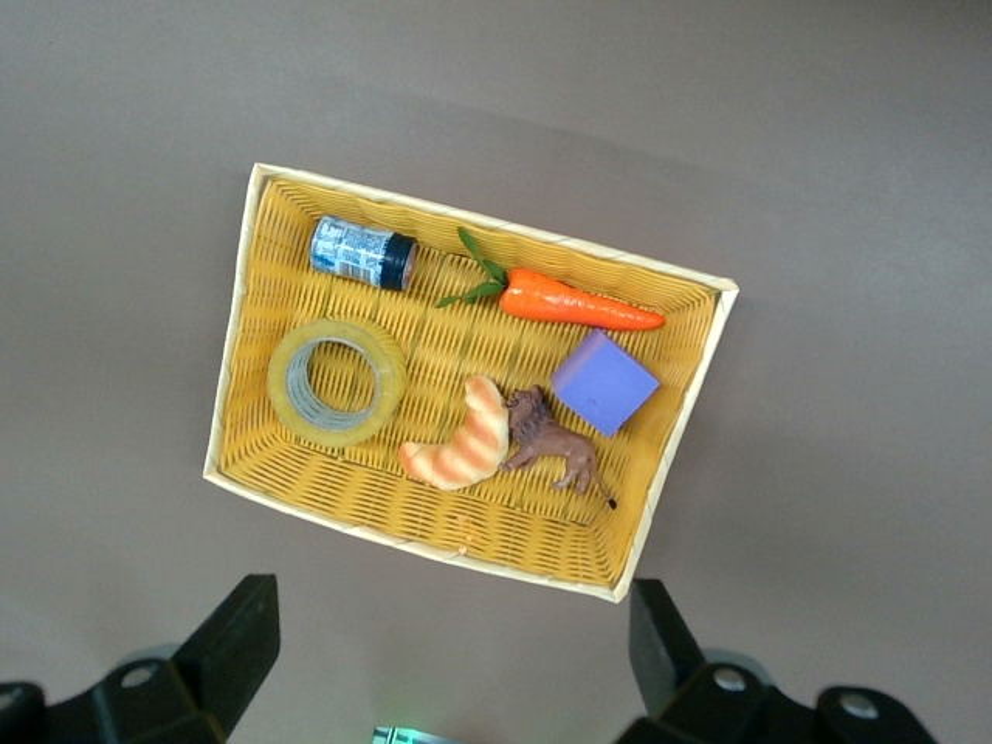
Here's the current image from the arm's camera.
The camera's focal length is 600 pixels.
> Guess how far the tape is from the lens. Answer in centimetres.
I'd say 52.7 centimeters.
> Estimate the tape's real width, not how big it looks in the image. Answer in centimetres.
About 11.8 centimeters across.
